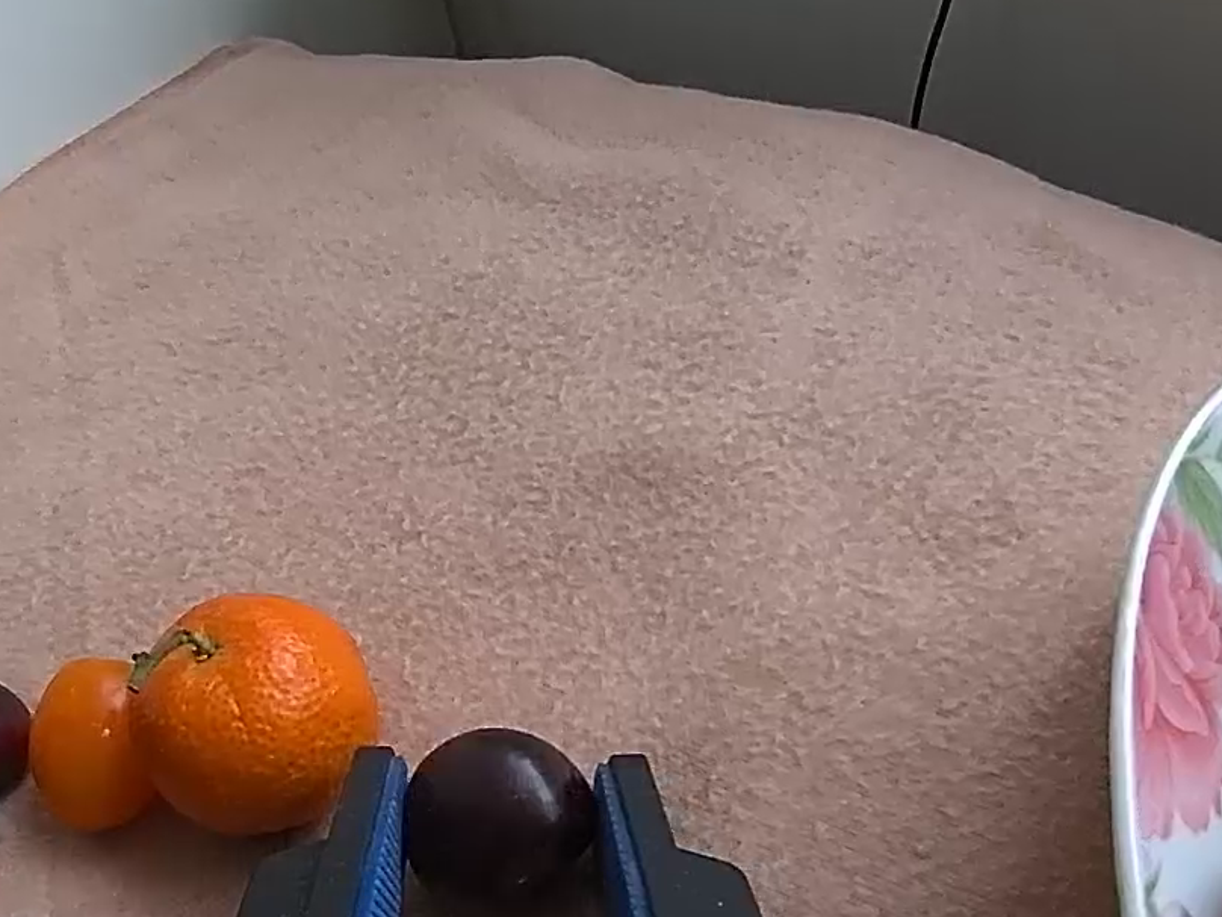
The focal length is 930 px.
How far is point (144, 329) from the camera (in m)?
0.230
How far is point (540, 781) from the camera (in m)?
0.115
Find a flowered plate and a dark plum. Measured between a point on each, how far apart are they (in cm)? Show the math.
Flowered plate: at (1195, 649), depth: about 9.4 cm
Dark plum: at (499, 811), depth: about 11.3 cm
Gap across the image: about 9.2 cm
Depth gap = 11.3 - 9.4 = 1.9 cm
Distance = sqrt(gap across the image^2 + depth gap^2) = sqrt(9.2^2 + 1.9^2) = 9.4 cm
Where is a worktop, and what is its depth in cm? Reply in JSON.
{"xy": [635, 438], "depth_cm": 16.8}
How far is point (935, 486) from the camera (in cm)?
14.7
